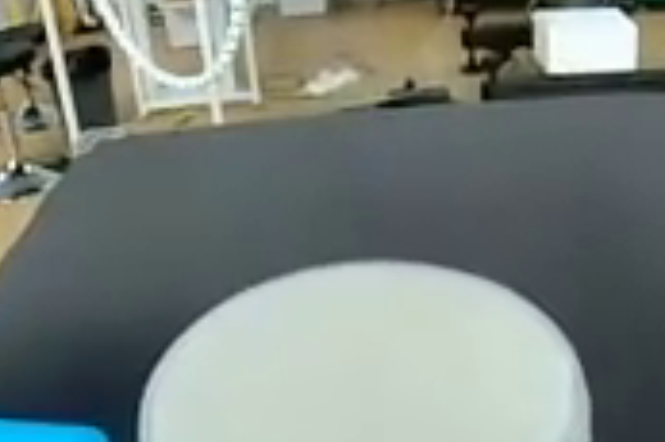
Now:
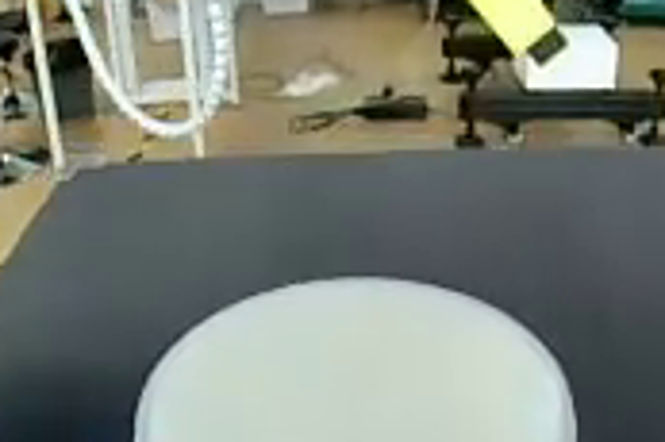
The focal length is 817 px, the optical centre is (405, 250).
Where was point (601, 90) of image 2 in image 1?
[623, 71]
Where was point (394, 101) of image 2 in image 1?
[416, 93]
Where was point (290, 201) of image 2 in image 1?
[315, 159]
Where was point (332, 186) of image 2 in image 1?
[358, 142]
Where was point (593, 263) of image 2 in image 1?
[631, 201]
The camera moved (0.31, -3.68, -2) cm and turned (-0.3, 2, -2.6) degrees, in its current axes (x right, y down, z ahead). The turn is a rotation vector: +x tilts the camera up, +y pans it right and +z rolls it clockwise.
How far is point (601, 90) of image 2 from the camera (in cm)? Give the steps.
In image 1: (623, 71)
Lens distortion: too large to triangulate
Estimated depth ≈ 243.9 cm
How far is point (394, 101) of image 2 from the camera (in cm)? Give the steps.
In image 1: (416, 93)
Lens distortion: small
Without the rotation = (416, 93) rotated by (0.3, -2, 2.6) degrees = (395, 89)
Shift in y = 89 - 101 = -12 px
Pixels from centre = 89 - 250 = -161 px
Depth = (focal length × move down - pixels from centre × move ahead) / shift = (817 × (-3.68) - (-161) × (-2)) / (-12) = (-3006.56 - 322) / (-12) = -3328.56 / (-12) = 277.4 cm
